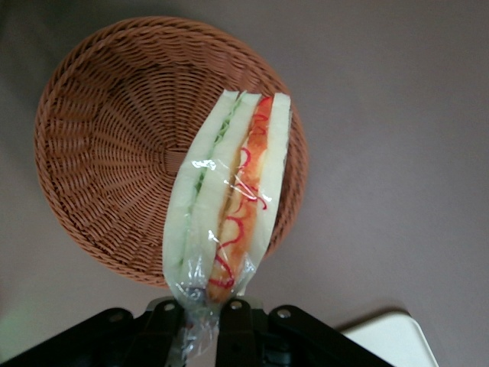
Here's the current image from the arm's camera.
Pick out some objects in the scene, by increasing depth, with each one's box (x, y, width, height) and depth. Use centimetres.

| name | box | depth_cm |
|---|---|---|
| brown wicker basket | [35, 17, 273, 270] | 34.3 |
| white plastic tray | [343, 312, 96, 55] | 41.1 |

